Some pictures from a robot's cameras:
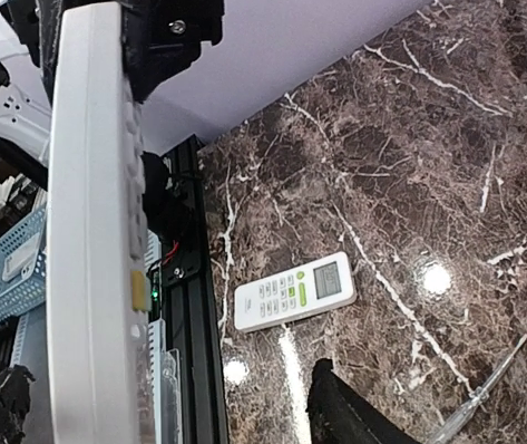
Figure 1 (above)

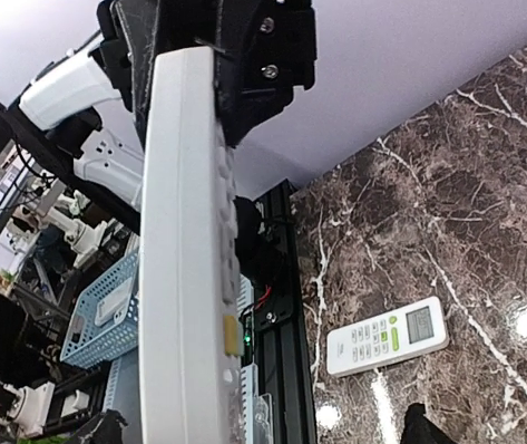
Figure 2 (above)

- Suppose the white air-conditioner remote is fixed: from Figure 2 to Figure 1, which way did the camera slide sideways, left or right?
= right
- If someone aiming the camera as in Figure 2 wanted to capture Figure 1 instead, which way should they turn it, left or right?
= right
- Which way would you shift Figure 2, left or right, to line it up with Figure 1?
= left
